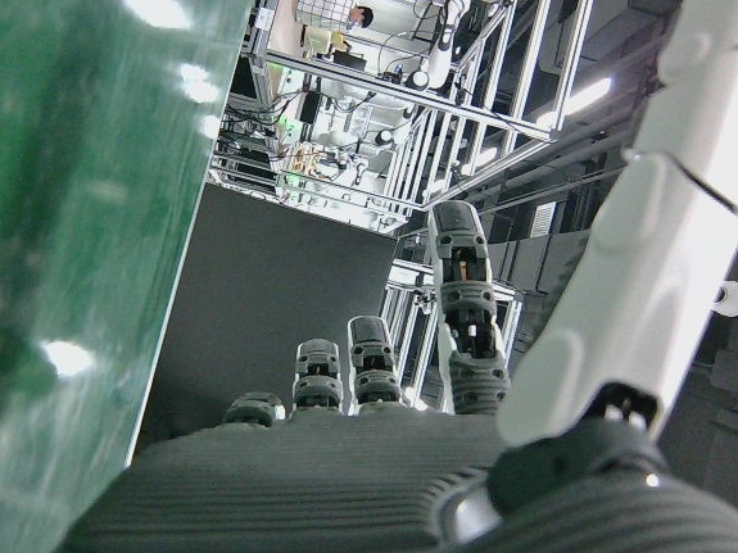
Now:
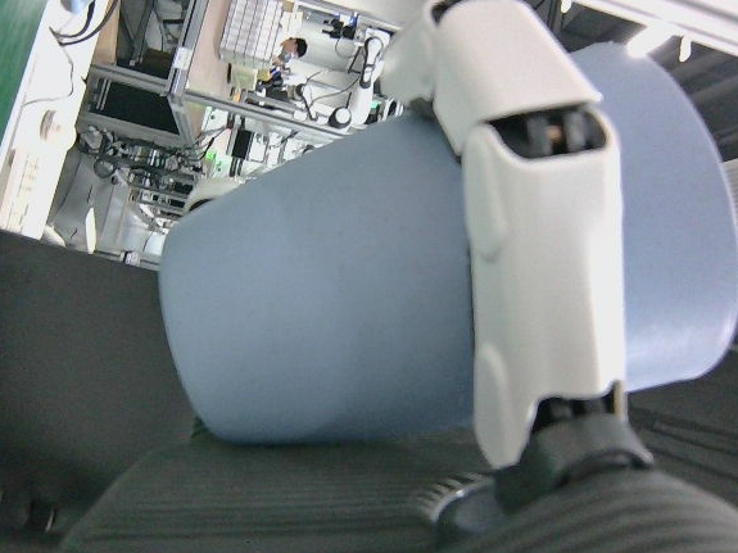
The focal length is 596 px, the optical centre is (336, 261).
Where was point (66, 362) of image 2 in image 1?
[209, 298]
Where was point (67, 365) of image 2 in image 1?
[210, 301]
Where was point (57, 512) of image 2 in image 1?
hidden
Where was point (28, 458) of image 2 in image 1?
[168, 392]
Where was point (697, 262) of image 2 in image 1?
out of view
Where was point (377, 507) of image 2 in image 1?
on the gripper
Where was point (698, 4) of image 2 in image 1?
out of view
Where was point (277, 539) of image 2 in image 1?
on the gripper
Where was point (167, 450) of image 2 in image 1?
on the gripper
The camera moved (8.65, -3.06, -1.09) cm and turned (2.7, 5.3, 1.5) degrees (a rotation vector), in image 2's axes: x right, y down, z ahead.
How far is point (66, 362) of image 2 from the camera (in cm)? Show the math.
Same point in image 1: (209, 298)
Lens distortion: small
Without the rotation = (209, 298) rotated by (-2.7, -5.3, -1.5) degrees = (151, 332)
Parallax in x = 151 − 66 = 85 px
Pixels from centre = 151 − 336 = -185 px
Depth = (focal length × move right − pixels from centre × move ahead) / parallax = (596 × 8.65 − (-185) × (-1.09)) / 85 = (5155.4 − 201.65) / 85 = 4953.75 / 85 = 58.3 cm
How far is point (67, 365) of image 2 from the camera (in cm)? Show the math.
Same point in image 1: (210, 301)
Lens distortion: small
Without the rotation = (210, 301) rotated by (-2.7, -5.3, -1.5) degrees = (152, 335)
Parallax in x = 152 − 67 = 85 px
Pixels from centre = 152 − 336 = -184 px
Depth = (focal length × move right − pixels from centre × move ahead) / parallax = (596 × 8.65 − (-184) × (-1.09)) / 85 = (5155.4 − 200.56) / 85 = 4954.84 / 85 = 58.3 cm
